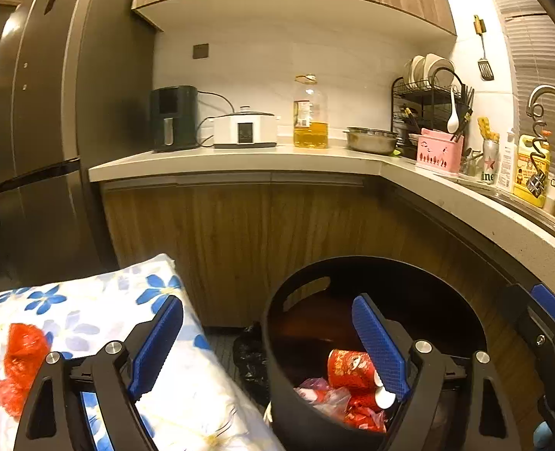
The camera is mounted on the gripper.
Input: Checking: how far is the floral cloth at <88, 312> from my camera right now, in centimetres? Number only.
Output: 25.5
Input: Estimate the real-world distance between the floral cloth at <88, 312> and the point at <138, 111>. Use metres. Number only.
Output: 1.025
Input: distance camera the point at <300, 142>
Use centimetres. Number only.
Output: 99.2
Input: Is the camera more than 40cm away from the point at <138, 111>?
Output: yes
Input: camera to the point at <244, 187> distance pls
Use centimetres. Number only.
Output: 70.7
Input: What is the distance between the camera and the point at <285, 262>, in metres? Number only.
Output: 0.810
